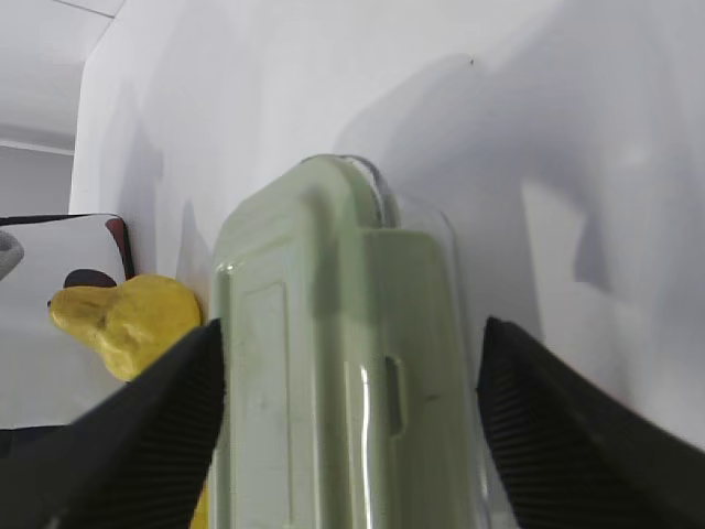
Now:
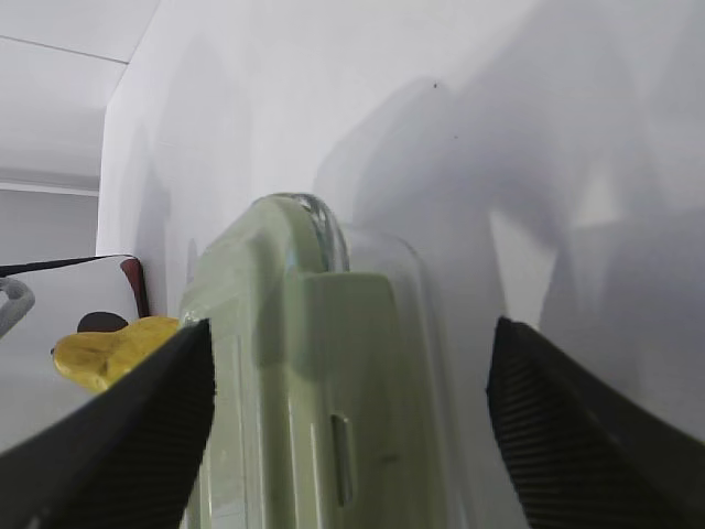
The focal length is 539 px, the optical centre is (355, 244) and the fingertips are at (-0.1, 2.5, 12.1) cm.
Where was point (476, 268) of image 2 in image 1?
[506, 235]
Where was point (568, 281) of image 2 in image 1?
[597, 246]
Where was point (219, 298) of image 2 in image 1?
[264, 250]
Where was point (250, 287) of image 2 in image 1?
[305, 239]
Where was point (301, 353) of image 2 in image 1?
[359, 302]
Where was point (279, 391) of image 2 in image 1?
[334, 341]
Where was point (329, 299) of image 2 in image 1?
[385, 253]
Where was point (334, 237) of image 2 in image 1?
[386, 196]
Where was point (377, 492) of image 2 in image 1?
[421, 425]
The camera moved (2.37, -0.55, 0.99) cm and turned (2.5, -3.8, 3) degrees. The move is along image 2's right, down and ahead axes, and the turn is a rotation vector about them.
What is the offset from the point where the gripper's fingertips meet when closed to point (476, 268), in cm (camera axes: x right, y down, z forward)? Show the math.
Match in image 1: (506, 235)
Lens distortion: small
Without the rotation = (506, 235) rotated by (-2.5, 3.8, -3) degrees = (545, 250)
Parallax in x = 545 - 476 = 69 px
Pixels from centre = 545 - 355 = 190 px
Depth = (focal length * move right - pixels from centre * move ahead) / parallax = (539 * 2.37 - 190 * 0.99) / 69 = (1277.43 - 188.1) / 69 = 1089.33 / 69 = 15.8 cm
Right of the camera = (x - centre x) * depth / focal length = (476 - 355) * 15.8 / 539 = 3.5 cm
Down from the camera = (y - centre y) * depth / focal length = (268 - 244) * 15.8 / 539 = 0.7 cm
From the fingertips = (right, down, depth) - fingertips = (3.5, 0.7, 15.8) - (-0.1, 2.5, 12.1) = (3.6, -1.8, 3.7) cm
Is that point where the fingertips would close? no
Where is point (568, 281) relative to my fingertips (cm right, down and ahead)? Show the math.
Match in image 1: (597, 246)
Lens distortion: small
Without the rotation = (597, 246) rotated by (-2.5, 3.8, -3) degrees = (642, 256)
Parallax in x = 642 - 568 = 74 px
Pixels from centre = 642 - 355 = 287 px
Depth = (focal length * move right - pixels from centre * move ahead) / parallax = (539 * 2.37 - 287 * 0.99) / 74 = (1277.43 - 284.13) / 74 = 993.3 / 74 = 13.4 cm
Right of the camera = (x - centre x) * depth / focal length = (568 - 355) * 13.4 / 539 = 5.3 cm
Down from the camera = (y - centre y) * depth / focal length = (281 - 244) * 13.4 / 539 = 0.9 cm
From the fingertips = (right, down, depth) - fingertips = (5.3, 0.9, 13.4) - (-0.1, 2.5, 12.1) = (5.4, -1.6, 1.3) cm
Is that point where the fingertips would close? no
